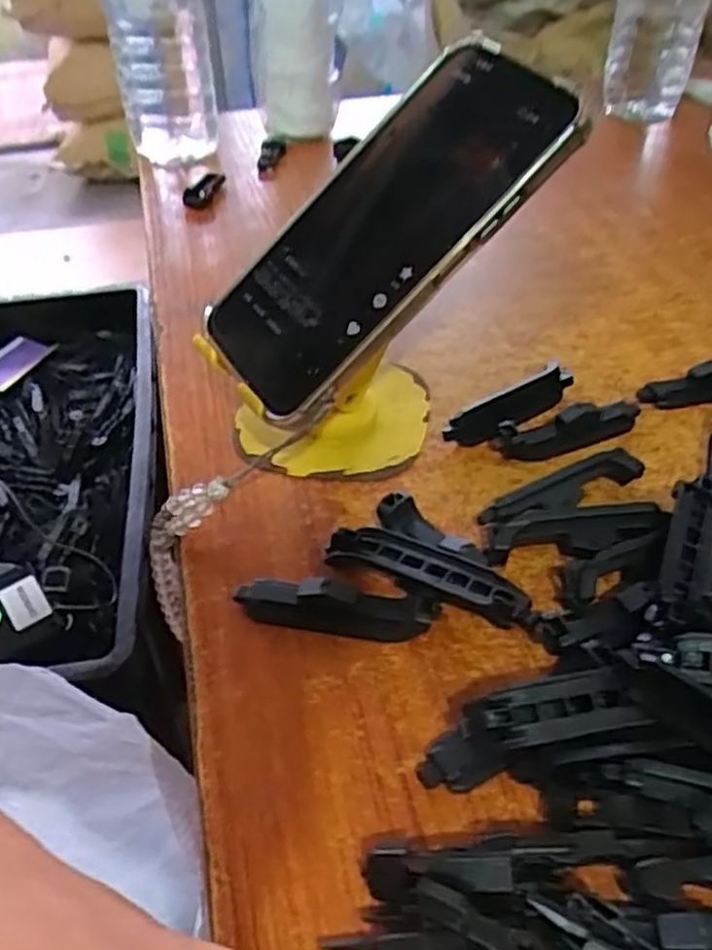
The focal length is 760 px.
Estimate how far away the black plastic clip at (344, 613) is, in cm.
28.2
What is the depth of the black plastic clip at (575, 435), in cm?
35.3
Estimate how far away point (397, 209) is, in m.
0.302
